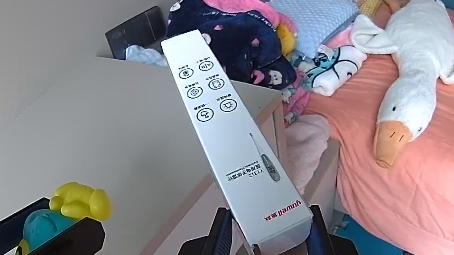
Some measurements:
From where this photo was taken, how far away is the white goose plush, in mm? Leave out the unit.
782

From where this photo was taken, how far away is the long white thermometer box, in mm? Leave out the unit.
104

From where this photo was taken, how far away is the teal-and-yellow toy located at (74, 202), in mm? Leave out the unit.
132

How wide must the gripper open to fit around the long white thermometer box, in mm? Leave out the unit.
26

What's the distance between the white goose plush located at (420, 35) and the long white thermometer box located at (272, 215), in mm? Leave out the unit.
904

